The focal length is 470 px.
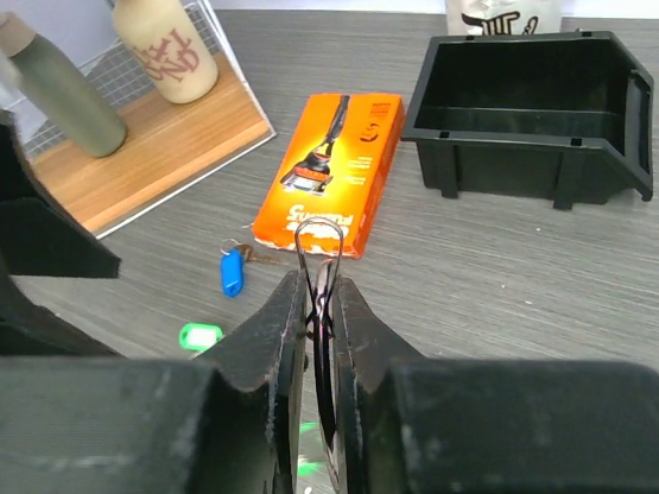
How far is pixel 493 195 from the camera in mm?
395

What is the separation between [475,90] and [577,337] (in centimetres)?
23.6

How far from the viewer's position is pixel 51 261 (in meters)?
0.294

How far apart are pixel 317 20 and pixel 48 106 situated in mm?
341

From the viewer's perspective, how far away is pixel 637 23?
44.8 centimetres

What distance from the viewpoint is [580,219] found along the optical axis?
36.2 centimetres

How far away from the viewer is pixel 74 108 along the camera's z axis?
49.7cm

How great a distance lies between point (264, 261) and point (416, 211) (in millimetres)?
144

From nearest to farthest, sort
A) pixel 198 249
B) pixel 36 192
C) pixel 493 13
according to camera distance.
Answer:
pixel 36 192 < pixel 493 13 < pixel 198 249

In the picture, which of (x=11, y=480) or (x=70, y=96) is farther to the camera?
(x=70, y=96)

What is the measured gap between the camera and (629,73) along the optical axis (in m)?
0.362

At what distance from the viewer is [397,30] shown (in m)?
0.544

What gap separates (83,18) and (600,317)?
2.757 ft

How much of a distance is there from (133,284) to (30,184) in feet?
0.692

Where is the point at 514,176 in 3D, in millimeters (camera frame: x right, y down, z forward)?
(145, -56, 363)

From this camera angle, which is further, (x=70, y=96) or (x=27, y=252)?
(x=70, y=96)

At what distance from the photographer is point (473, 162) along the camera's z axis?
35.9cm

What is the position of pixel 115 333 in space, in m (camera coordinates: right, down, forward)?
(-0.199, 0.080, 0.432)

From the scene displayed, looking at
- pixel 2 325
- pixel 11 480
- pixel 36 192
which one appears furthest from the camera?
pixel 36 192

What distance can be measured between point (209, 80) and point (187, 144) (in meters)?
0.091

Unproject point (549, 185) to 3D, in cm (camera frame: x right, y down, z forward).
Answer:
(17.1, -4.8, 35.9)

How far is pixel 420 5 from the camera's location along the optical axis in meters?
0.556

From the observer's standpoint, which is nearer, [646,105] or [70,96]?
[646,105]
